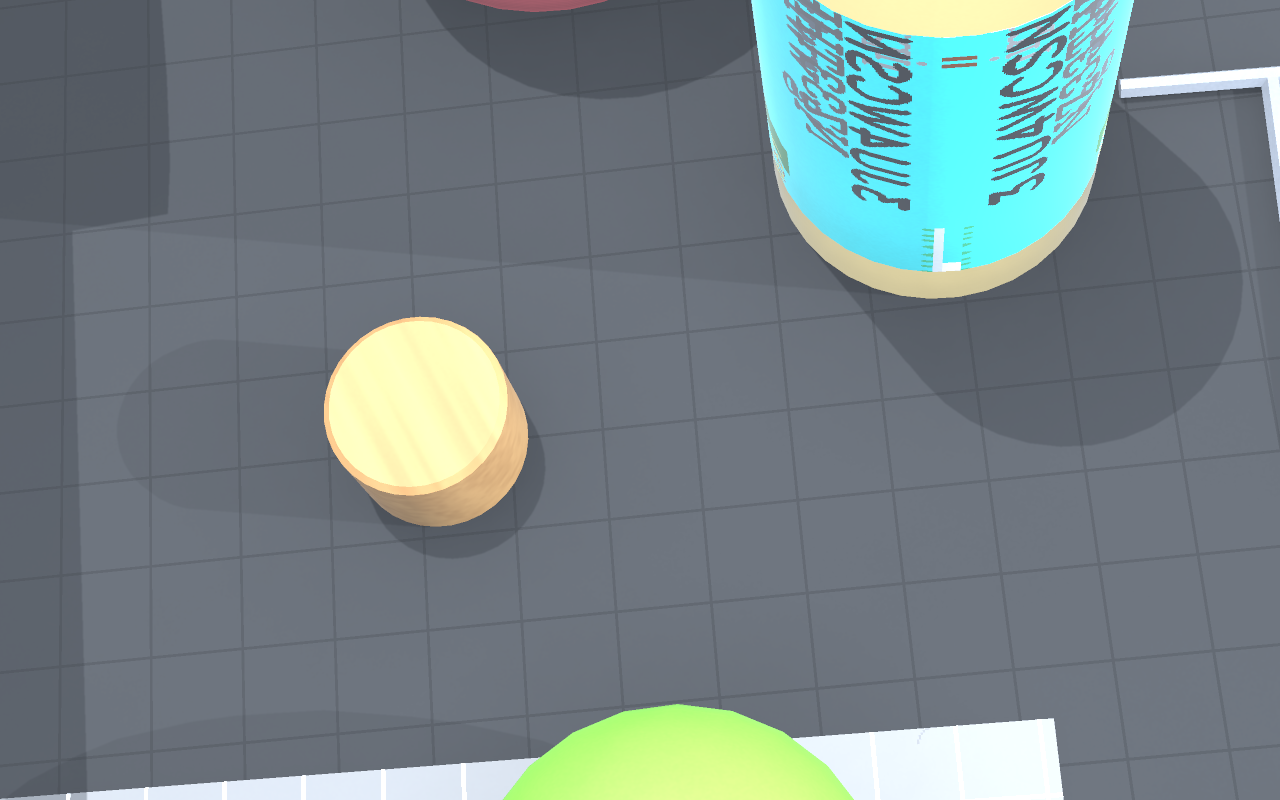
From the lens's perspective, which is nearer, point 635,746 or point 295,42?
point 635,746

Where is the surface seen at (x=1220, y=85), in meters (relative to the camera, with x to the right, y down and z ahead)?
(0.116, -0.063, 0.428)

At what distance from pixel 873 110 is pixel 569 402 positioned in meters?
0.106

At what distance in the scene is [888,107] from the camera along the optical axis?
13.56 inches

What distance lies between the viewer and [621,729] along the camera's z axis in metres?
0.352

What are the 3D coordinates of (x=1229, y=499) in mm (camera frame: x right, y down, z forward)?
(112, 19, 406)

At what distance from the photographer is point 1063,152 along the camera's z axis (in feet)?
1.231

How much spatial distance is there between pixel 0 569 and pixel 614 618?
125mm

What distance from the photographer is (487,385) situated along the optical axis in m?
0.401

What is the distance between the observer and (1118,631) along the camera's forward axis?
15.76 inches

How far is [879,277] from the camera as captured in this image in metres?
0.420

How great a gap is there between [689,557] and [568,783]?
0.079 meters

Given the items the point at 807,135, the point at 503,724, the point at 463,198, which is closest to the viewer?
the point at 807,135

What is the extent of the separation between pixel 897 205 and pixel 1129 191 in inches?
2.70

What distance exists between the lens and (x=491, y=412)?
1.311 ft

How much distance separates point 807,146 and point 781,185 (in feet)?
0.148

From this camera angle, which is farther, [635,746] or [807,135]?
[807,135]

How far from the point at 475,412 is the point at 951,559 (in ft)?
0.311

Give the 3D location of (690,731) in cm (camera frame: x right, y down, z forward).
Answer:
(0.8, 5.4, 34.9)

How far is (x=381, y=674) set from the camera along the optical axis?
1.358ft

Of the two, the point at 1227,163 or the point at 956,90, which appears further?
the point at 1227,163

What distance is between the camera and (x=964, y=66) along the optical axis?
1.073 feet

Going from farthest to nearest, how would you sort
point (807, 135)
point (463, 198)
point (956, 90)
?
point (463, 198) → point (807, 135) → point (956, 90)
